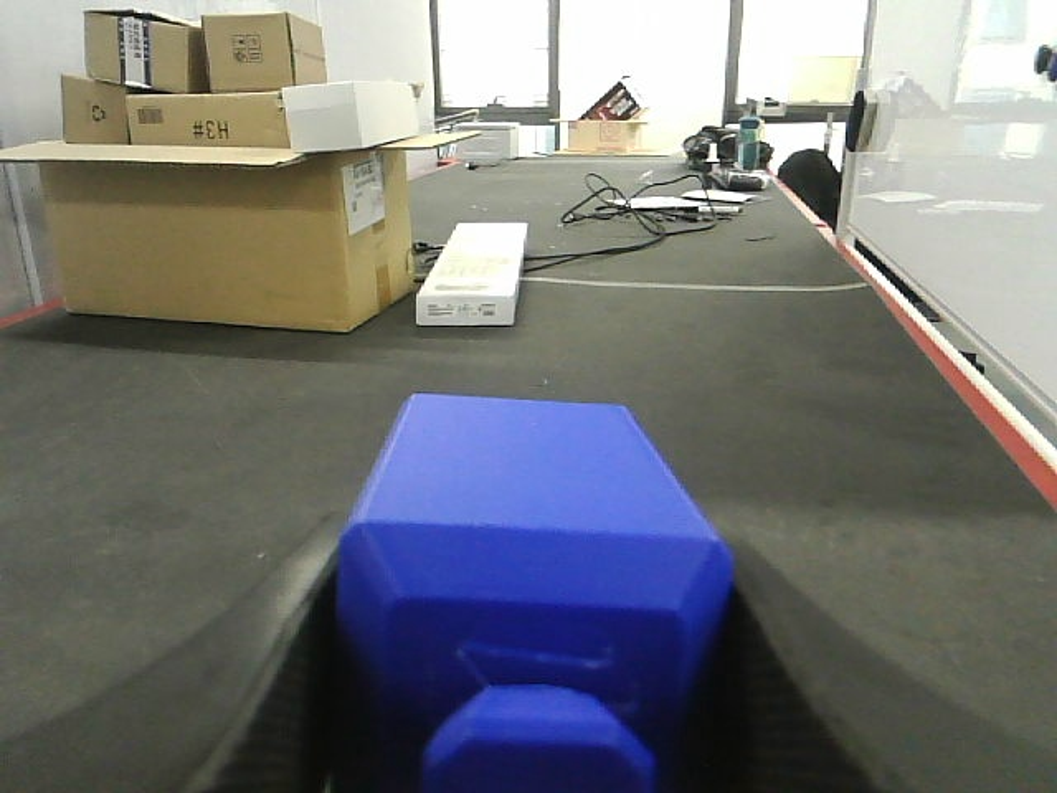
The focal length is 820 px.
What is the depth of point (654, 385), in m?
0.932
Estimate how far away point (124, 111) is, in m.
1.143
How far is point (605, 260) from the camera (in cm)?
155.0
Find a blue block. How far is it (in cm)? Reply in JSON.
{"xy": [526, 544], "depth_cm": 9.0}
